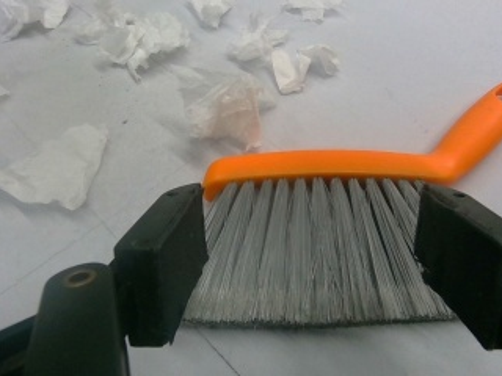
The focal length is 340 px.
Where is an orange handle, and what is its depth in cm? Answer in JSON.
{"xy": [487, 121], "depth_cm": 18.5}
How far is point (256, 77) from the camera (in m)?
0.223
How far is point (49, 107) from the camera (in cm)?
20.2
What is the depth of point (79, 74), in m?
0.221
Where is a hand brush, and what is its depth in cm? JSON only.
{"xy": [311, 265], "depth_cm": 12.0}
